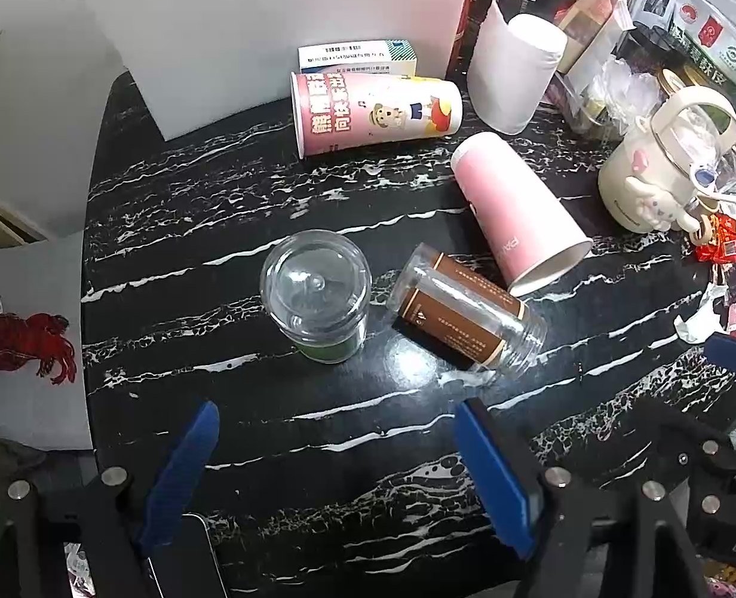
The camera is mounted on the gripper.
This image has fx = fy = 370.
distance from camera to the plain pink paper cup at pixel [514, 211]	0.284 m
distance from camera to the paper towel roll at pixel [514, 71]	0.313 m
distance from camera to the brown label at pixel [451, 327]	0.274 m
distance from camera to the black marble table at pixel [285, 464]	0.287 m
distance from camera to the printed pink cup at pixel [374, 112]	0.318 m
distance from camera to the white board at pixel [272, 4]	0.265 m
